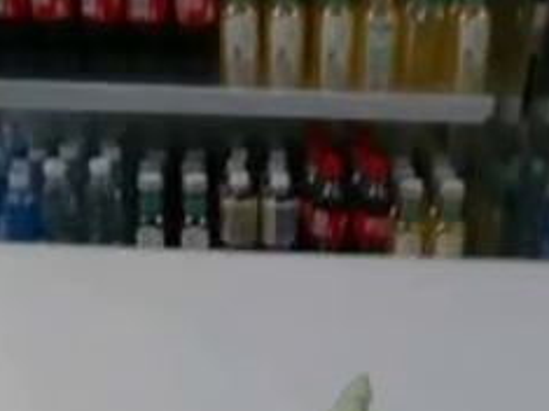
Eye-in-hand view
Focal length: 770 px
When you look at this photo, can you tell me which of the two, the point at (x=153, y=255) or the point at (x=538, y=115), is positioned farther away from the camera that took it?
point at (x=538, y=115)
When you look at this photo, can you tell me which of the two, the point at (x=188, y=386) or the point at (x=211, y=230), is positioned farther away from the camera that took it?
point at (x=211, y=230)
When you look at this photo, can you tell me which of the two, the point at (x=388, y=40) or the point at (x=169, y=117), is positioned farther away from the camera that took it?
point at (x=169, y=117)
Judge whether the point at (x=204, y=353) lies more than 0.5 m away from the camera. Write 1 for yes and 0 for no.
0
